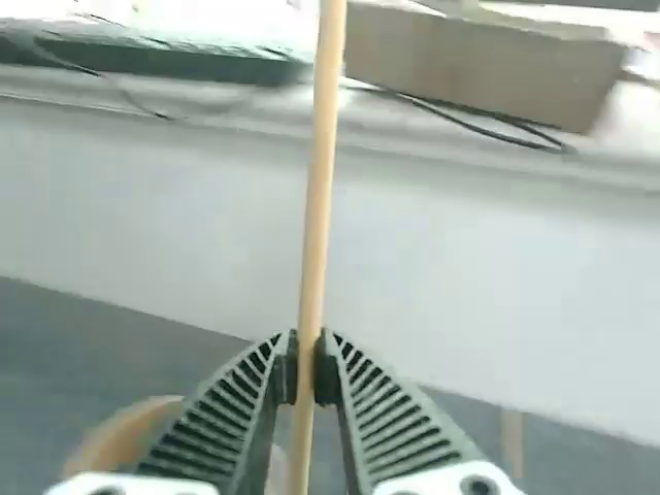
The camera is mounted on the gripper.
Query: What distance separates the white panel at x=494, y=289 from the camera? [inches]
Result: 15.0 inches
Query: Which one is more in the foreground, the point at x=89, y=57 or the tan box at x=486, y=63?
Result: the tan box at x=486, y=63
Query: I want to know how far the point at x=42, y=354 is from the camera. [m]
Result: 0.482 metres
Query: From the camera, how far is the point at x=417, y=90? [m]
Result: 0.299 metres
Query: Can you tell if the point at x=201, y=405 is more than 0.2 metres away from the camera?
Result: nope
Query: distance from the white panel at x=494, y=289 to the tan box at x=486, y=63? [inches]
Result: 7.2 inches
